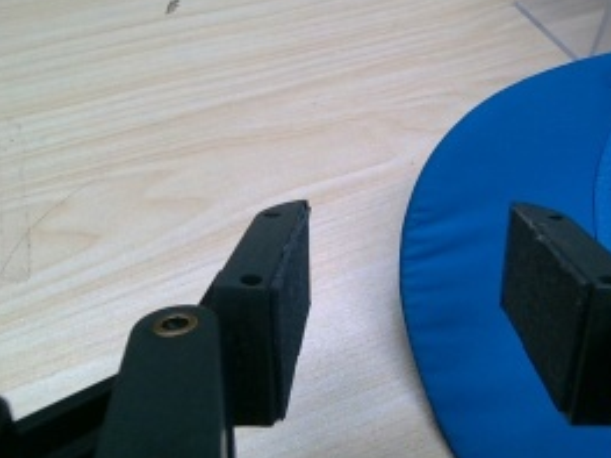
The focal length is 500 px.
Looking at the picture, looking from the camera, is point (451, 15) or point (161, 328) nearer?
point (161, 328)

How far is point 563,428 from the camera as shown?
0.126m

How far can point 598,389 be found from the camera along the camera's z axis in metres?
0.070

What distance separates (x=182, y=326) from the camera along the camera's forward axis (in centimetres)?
7.6

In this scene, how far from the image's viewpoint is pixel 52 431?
0.069m

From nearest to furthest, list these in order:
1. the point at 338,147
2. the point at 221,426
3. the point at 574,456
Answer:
the point at 221,426 → the point at 574,456 → the point at 338,147

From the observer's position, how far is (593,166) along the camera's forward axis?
0.504 ft

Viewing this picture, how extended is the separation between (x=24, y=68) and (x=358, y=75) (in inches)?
6.20

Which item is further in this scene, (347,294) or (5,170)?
(5,170)

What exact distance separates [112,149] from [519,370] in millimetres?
175

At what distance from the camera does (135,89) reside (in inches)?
9.45

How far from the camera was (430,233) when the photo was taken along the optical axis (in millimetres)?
145

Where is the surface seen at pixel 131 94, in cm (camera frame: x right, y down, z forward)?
(-7.6, -6.0, 23.8)

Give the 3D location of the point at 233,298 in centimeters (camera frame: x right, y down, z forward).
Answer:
(-1.1, 1.1, 7.9)

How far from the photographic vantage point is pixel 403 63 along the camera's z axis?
0.235m

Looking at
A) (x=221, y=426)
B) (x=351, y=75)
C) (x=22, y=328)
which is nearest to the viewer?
(x=221, y=426)

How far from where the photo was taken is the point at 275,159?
0.204 m

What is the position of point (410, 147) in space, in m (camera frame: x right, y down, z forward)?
(0.043, -0.033, 0.201)

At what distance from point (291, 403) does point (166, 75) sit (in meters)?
0.167

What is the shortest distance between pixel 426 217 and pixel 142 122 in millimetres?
138

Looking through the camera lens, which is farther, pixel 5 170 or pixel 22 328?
pixel 5 170

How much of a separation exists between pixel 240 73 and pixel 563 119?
0.482 feet

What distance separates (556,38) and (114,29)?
8.71 inches
